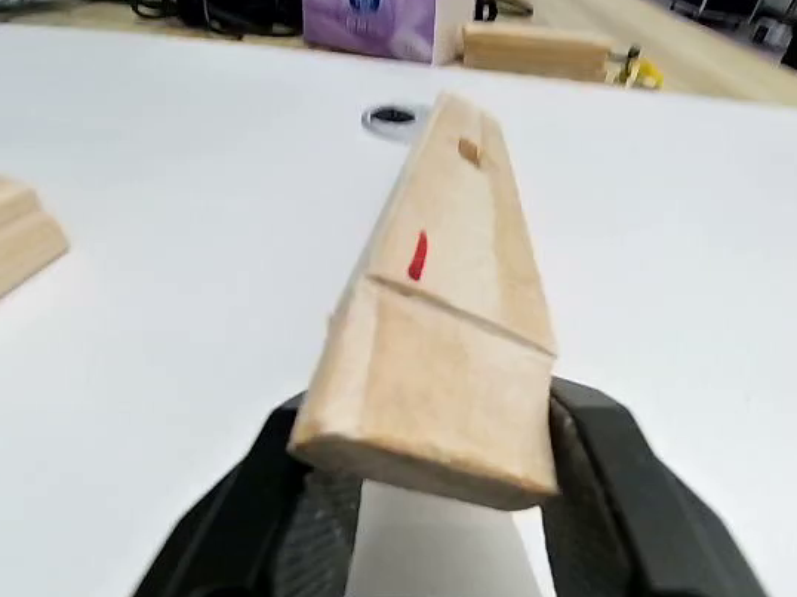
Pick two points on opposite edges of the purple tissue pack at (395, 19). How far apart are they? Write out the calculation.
Actual size ≈ 14.1 cm
Opposite edges: (304, 19), (471, 19)
Size in pixels = 471 − 304 = 167 px
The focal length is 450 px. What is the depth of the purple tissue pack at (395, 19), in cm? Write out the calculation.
Distance from the camera = focal length × actual size / size in pixels = 450 × 14.1 / 167 = 38.0 cm
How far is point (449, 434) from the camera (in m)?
0.07
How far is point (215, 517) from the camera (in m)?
0.06
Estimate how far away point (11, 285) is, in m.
0.14
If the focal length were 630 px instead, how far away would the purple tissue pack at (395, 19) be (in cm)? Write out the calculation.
Distance from the camera = focal length × actual size / size in pixels = 630 × 14.1 / 167 = 53.2 cm
